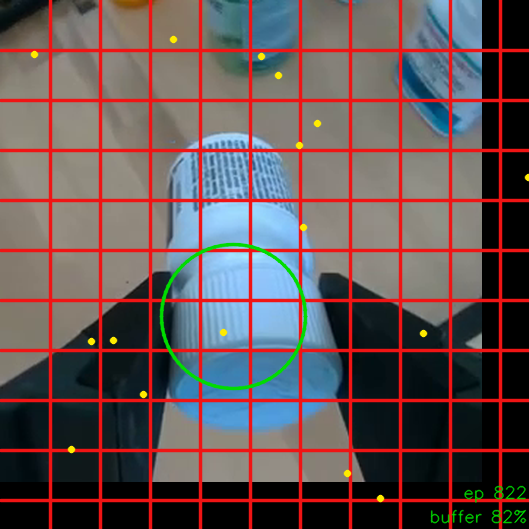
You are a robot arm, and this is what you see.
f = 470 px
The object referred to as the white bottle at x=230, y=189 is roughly 69 mm long.
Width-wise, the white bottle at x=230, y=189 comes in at 30 mm.
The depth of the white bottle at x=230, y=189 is 105 mm.
